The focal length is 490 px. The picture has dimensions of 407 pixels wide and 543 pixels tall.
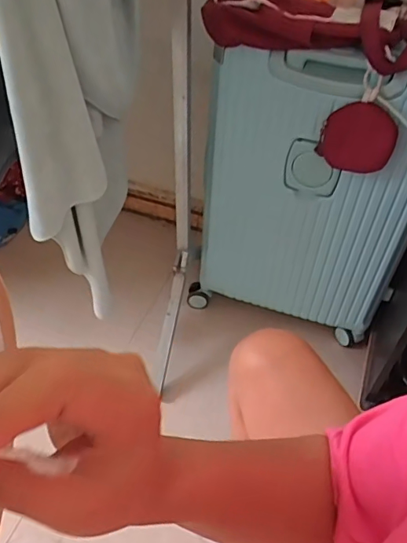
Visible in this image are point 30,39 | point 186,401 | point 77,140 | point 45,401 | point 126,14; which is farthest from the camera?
point 186,401

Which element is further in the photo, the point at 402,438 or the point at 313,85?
the point at 313,85

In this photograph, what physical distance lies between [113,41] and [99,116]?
12.3 cm

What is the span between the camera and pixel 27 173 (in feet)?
2.47

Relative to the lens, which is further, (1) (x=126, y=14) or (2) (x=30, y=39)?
(1) (x=126, y=14)

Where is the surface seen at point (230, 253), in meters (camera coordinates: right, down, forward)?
(0.060, -0.040, 1.093)

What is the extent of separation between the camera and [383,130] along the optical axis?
2.553 ft

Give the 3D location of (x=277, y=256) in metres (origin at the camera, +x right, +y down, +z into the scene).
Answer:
(0.163, -0.032, 1.077)

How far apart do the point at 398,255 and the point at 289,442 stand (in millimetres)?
724

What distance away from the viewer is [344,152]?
82.7 centimetres

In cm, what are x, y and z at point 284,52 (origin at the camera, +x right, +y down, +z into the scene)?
(12.7, -34.1, 77.4)

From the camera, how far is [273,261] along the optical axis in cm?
109.0

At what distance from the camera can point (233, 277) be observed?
3.757ft

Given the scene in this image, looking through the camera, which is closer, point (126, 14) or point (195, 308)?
point (126, 14)

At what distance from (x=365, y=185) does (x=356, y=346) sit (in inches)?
18.01

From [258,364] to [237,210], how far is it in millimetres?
483

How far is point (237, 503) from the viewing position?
0.29 metres

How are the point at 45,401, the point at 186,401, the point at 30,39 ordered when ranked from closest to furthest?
the point at 45,401 → the point at 30,39 → the point at 186,401

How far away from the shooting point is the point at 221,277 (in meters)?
1.16

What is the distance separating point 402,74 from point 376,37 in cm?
6.7

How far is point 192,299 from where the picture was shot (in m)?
1.24

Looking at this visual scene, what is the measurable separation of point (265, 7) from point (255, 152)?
0.816 ft

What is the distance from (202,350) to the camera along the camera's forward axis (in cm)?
123.1
